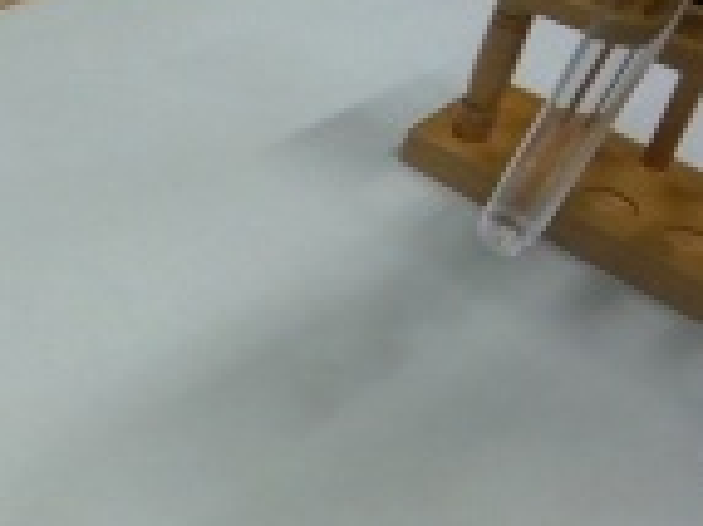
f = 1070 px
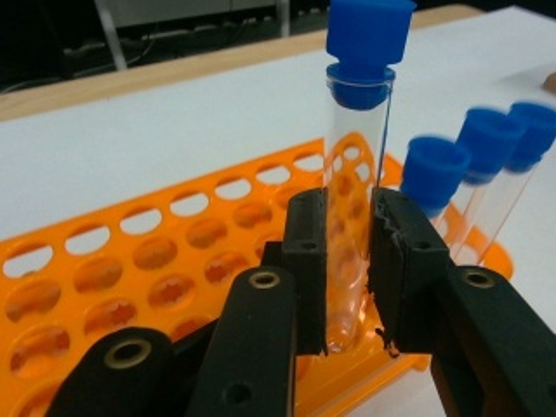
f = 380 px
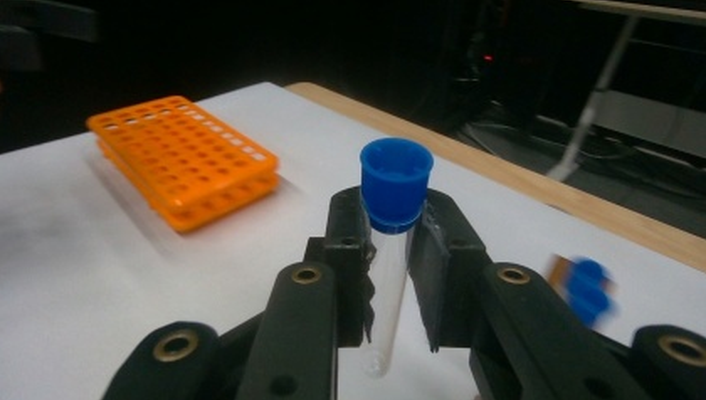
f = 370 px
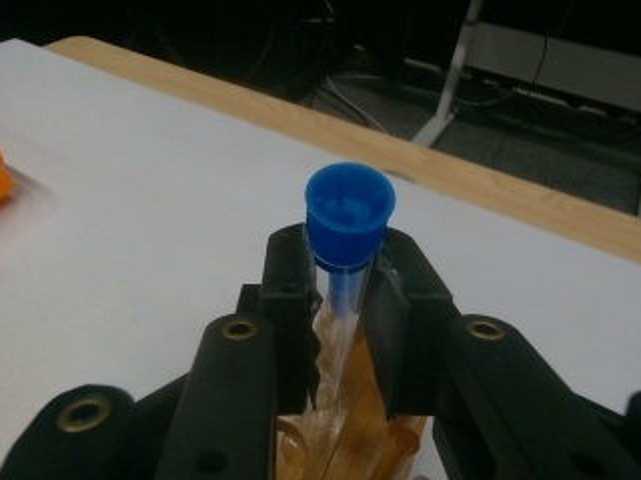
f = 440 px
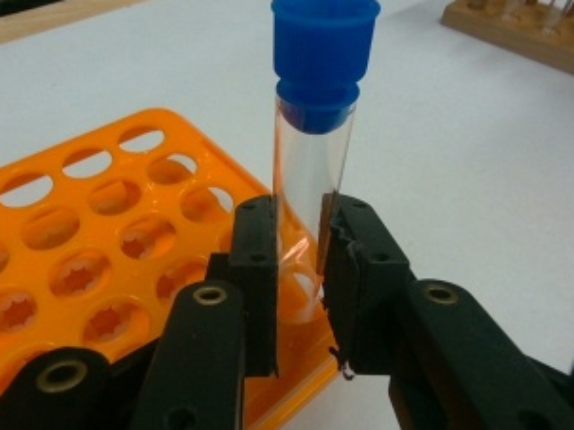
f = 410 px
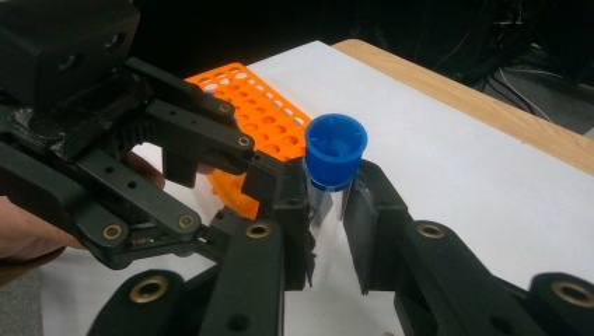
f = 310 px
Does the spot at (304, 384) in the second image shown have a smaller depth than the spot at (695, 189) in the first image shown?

Yes.

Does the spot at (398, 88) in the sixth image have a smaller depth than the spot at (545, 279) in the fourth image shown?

No.

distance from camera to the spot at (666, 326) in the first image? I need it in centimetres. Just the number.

38.8

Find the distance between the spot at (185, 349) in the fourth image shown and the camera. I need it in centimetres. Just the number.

25.9

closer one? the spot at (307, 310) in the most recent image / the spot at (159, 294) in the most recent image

spot at (159, 294) in the most recent image

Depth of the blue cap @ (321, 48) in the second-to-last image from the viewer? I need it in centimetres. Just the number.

5.3

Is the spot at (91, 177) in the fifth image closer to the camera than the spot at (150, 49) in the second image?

Yes.

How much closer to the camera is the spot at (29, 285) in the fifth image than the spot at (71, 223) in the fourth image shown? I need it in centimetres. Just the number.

21.3

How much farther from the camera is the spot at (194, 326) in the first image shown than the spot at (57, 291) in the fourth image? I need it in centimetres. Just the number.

5.4

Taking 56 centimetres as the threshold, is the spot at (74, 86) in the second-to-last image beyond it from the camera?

No.

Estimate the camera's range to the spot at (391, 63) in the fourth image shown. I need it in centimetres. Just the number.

169.0

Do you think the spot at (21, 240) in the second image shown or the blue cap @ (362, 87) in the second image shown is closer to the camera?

blue cap @ (362, 87) in the second image shown

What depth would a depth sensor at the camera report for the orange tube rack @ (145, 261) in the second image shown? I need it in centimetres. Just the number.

16.4

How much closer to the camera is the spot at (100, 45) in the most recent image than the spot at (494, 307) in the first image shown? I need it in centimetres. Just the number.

24.8

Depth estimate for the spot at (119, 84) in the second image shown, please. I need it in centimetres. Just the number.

41.5

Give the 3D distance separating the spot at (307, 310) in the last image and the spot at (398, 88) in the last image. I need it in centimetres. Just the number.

35.0

